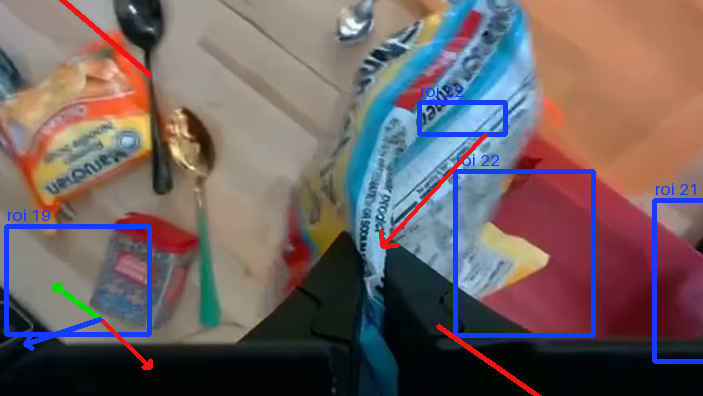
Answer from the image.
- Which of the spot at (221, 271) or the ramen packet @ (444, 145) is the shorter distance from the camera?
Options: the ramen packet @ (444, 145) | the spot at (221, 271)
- the ramen packet @ (444, 145)
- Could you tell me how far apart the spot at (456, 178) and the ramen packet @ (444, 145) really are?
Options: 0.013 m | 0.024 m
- 0.013 m
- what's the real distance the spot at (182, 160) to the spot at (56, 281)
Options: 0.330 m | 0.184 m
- 0.184 m
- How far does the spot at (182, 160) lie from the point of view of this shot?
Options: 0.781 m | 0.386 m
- 0.386 m
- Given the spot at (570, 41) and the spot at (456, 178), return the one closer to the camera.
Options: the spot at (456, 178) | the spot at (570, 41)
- the spot at (456, 178)
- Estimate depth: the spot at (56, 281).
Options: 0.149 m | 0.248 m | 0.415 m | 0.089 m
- 0.415 m
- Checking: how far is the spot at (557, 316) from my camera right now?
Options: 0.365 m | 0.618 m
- 0.365 m
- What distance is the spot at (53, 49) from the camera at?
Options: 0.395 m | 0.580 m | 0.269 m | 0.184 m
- 0.395 m
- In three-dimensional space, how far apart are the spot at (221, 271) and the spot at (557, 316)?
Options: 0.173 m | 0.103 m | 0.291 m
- 0.291 m
